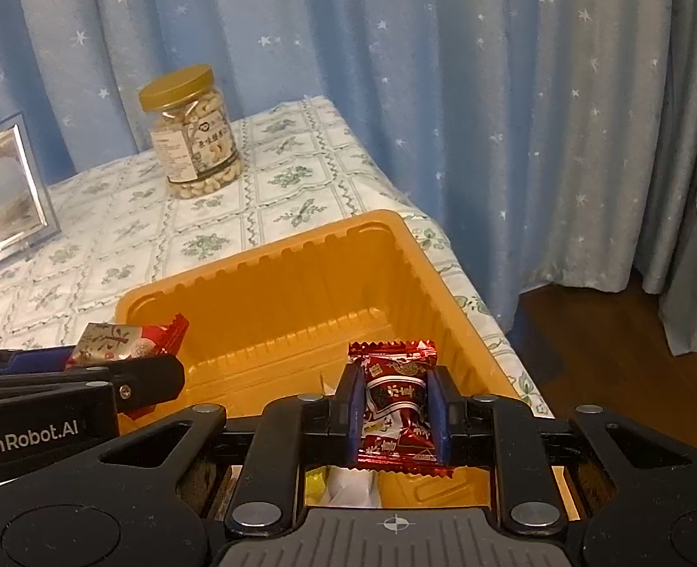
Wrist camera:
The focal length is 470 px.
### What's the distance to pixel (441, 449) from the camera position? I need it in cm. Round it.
Roughly 10 cm.

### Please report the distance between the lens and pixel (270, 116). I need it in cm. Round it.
Pixel (270, 116) sits about 71 cm away.

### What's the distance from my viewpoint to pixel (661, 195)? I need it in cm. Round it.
Approximately 105 cm.

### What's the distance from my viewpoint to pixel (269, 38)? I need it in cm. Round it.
Roughly 69 cm from the viewpoint.

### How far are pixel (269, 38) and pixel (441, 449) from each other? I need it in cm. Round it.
approx 75 cm

